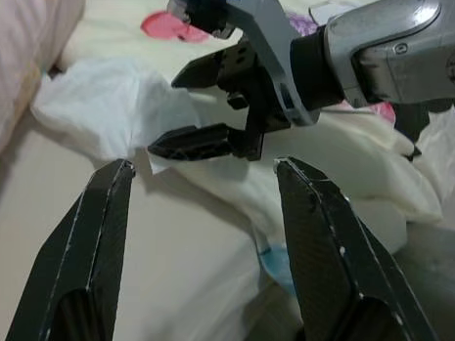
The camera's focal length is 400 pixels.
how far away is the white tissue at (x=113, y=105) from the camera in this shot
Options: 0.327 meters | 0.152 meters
0.327 meters
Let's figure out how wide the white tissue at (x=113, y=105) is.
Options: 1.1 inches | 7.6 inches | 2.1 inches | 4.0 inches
4.0 inches
